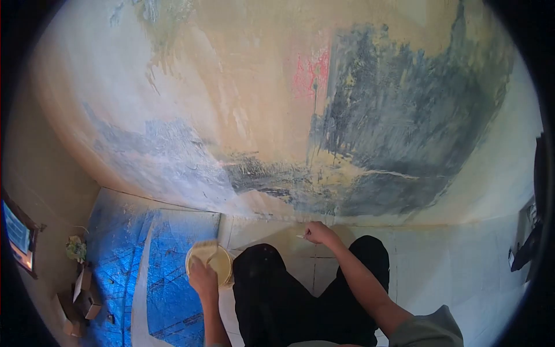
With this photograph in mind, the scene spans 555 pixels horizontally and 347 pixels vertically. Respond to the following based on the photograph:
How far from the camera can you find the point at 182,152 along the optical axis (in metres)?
0.499

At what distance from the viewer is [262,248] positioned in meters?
0.529

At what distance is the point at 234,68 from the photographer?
270 millimetres

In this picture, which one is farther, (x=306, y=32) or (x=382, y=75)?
(x=382, y=75)

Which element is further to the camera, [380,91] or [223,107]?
[223,107]

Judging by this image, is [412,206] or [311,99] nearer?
[311,99]

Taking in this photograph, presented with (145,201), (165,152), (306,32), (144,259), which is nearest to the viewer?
(306,32)

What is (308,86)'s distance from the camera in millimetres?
283

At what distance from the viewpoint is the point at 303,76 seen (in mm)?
268

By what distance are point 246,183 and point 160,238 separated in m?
0.653

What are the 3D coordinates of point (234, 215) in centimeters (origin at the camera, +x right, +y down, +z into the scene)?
(-20.3, 19.0, 85.1)

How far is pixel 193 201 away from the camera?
0.805m

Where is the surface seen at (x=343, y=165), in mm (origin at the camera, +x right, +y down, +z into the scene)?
(177, -32, 438)

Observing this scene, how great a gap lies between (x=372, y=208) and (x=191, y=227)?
2.720 feet

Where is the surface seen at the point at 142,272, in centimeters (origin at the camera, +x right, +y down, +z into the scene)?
(-73.4, 52.5, 67.1)

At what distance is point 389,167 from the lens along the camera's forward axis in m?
0.408

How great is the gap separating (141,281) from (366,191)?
115.7 centimetres

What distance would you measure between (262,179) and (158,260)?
0.729 meters

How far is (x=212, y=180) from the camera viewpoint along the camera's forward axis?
60.4cm

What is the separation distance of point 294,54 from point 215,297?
1.767ft

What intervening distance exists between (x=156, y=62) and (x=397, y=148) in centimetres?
57.1

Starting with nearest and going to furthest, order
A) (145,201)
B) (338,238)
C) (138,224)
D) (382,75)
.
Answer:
(382,75) → (338,238) → (138,224) → (145,201)

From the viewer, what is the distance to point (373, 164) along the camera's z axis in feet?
1.349
